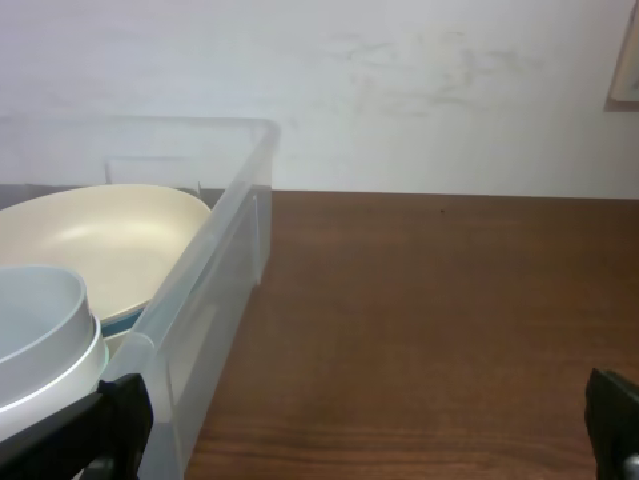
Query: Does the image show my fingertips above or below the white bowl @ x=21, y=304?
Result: below
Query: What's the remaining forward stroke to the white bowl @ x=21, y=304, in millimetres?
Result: 107
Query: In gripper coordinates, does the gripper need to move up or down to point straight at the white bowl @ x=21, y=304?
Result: down
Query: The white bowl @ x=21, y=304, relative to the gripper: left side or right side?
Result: left
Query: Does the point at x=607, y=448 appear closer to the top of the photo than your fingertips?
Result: no
